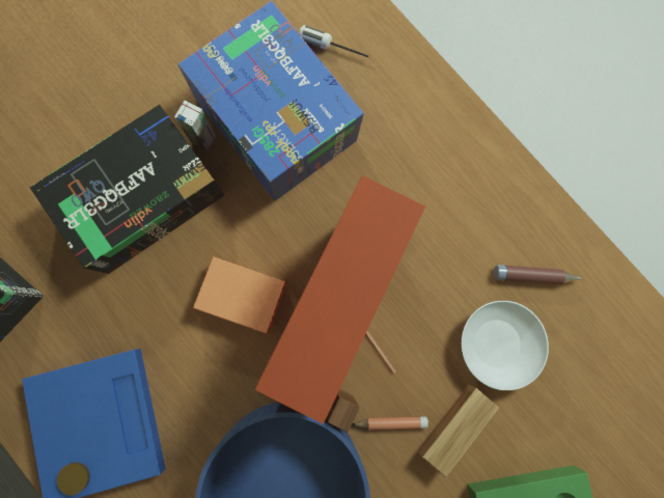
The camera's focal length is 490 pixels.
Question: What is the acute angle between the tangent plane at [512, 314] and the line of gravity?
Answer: 48°

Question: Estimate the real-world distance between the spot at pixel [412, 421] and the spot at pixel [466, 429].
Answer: 6.0 centimeters

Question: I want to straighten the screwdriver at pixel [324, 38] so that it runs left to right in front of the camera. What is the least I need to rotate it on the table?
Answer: 20°

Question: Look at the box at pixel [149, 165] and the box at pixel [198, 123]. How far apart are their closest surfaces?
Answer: 0.4 centimeters

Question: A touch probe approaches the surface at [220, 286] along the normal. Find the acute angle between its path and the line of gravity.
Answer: 0°

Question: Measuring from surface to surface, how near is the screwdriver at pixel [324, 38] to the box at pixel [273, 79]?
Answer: 2.3 centimeters

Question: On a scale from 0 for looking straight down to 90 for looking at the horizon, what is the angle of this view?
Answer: 9°

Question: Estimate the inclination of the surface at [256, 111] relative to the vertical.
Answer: 90°

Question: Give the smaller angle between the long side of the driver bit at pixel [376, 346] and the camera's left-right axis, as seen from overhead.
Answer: 55°

